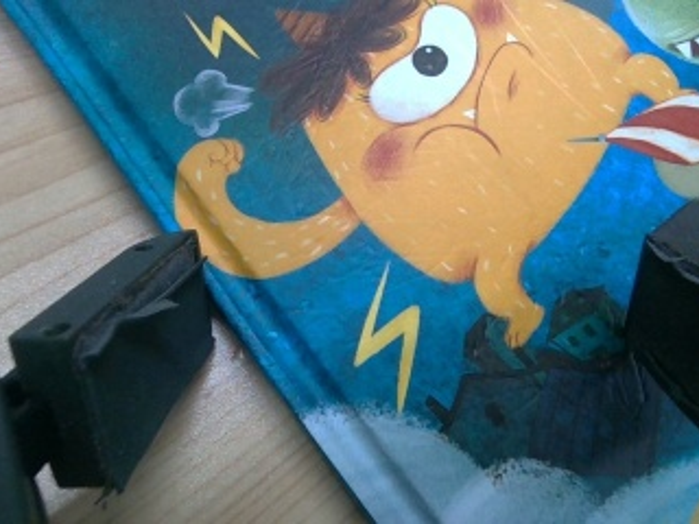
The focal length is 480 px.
Input: Answer this for the image: the spot at pixel (x=667, y=361) closer to the camera than the spot at pixel (x=466, y=153)? Answer in JSON.
Output: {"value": true}
Input: Give a pixel on the cover, and its distance along the optical axis in meters. Answer in JSON.
Output: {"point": [472, 197], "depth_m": 0.10}
